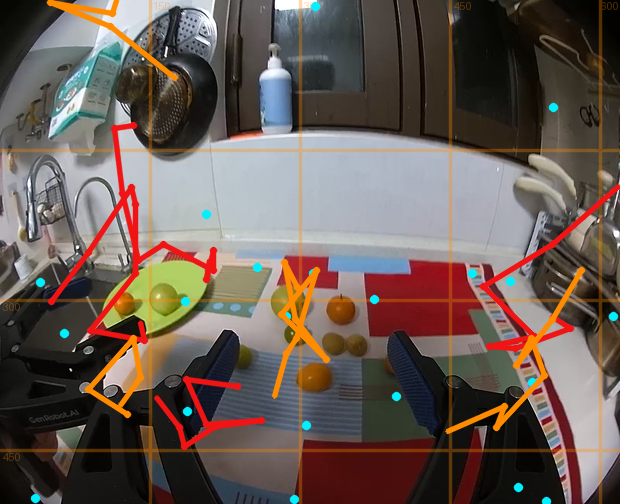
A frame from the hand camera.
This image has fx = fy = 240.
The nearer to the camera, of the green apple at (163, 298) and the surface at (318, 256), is the green apple at (163, 298).
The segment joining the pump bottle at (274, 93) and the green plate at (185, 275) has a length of 37.9 cm.
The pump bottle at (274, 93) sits 34.1 cm from the camera.
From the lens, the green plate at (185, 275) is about 41.7 cm away.
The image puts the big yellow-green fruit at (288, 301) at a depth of 31.8 cm.
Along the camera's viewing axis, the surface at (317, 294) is 39.1 cm out.
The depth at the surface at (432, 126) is 38.6 cm.
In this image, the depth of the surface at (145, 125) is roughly 32.9 cm.
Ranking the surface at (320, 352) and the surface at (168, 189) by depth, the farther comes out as the surface at (168, 189).
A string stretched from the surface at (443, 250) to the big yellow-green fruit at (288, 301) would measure 33.2 cm.
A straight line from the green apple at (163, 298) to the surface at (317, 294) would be 24.9 cm long.
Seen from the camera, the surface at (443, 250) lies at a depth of 43.6 cm.
